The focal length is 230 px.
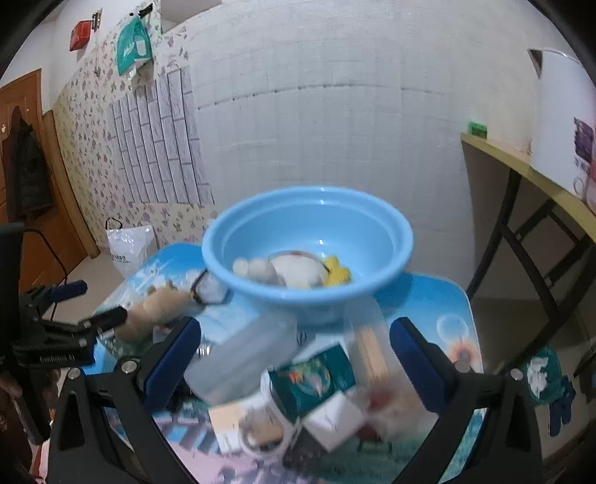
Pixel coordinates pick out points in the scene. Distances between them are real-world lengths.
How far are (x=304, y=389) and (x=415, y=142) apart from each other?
0.681 m

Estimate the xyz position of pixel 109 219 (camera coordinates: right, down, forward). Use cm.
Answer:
(-114.4, -19.5, 105.5)

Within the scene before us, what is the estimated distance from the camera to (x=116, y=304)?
0.307 metres

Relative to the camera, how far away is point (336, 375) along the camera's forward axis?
0.665 ft

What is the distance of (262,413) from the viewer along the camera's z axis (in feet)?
0.527

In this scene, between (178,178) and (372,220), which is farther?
(178,178)

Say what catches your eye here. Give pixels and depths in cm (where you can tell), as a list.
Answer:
- tan plush toy (157, 309): 24.2 cm
- teal packet (313, 376): 19.0 cm
- blue basin (306, 305)
- clear plastic box (242, 357)

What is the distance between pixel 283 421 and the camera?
154mm

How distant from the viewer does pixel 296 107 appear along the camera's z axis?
597 mm

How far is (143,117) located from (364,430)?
1197mm

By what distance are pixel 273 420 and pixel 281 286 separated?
124 mm

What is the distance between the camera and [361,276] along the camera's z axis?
32.1cm

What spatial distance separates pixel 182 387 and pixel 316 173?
68.6cm

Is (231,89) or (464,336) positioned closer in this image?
(464,336)

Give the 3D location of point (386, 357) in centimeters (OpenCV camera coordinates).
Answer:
(9.1, 10.5, 19.6)

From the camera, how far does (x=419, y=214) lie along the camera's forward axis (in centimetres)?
68.4

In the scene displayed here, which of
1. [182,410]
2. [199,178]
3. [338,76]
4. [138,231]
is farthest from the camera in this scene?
[138,231]

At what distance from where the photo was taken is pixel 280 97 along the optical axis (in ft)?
1.924
